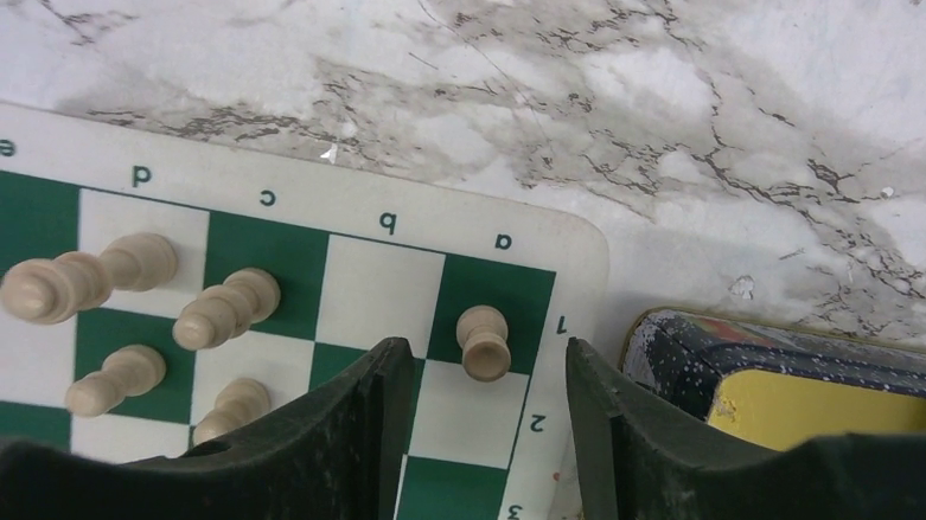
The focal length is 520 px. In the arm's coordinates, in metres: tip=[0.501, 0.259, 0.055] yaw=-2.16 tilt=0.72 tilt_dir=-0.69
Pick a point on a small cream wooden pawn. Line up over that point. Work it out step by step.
Small cream wooden pawn: at (483, 333)
Going straight down, the gripper lands at: (487, 349)
Error right in the image ≈ -0.001 m
Error up in the image ≈ 0.003 m
Image right, in the arm's axes = (cos(yaw), sin(yaw)) = (cos(-2.16), sin(-2.16)) = (-0.556, -0.831)
Image up, in the arm's axes = (-sin(yaw), cos(yaw)) = (0.831, -0.556)
Move = error right × image right + error up × image up = -0.001 × (-0.556, -0.831) + 0.003 × (0.831, -0.556) = (0.003, -0.001) m
Goal = tip + move = (0.501, 0.259) + (0.003, -0.001) = (0.504, 0.258) m
Distance to move = √(0.003² + (-0.001)²) = 0.003 m
Lined up to begin with (within 0.02 m)? 0.003 < 0.02, so yes
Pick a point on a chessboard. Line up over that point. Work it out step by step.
Chessboard: at (389, 251)
Going straight down, the gripper lands at: (487, 349)
Error right in the image ≈ -0.029 m
Error up in the image ≈ 0.026 m
Image right, in the arm's axes = (cos(yaw), sin(yaw)) = (cos(-2.16), sin(-2.16)) = (-0.556, -0.831)
Image up, in the arm's axes = (-sin(yaw), cos(yaw)) = (0.831, -0.556)
Move = error right × image right + error up × image up = -0.029 × (-0.556, -0.831) + 0.026 × (0.831, -0.556) = (0.038, 0.010) m
Goal = tip + move = (0.501, 0.259) + (0.038, 0.010) = (0.539, 0.269) m
Distance to move = √(0.038² + 0.010²) = 0.039 m
Lined up to begin with (within 0.02 m)? 0.039 ≥ 0.02, so no
